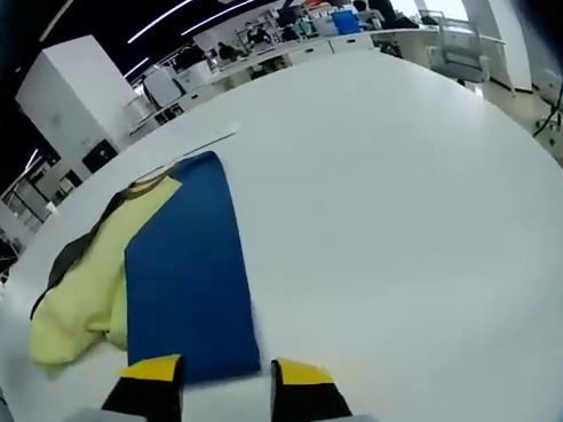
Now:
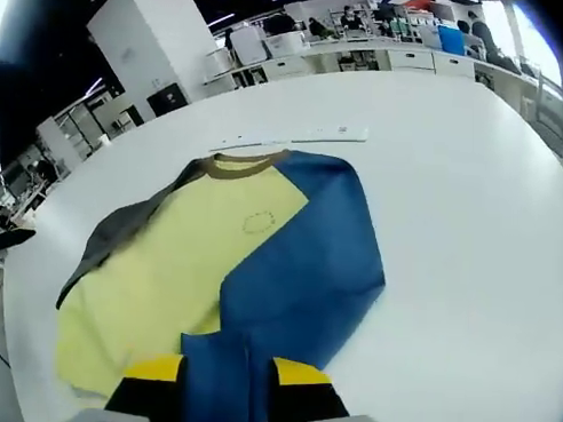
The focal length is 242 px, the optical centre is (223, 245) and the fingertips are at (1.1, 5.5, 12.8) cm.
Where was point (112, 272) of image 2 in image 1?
[68, 284]
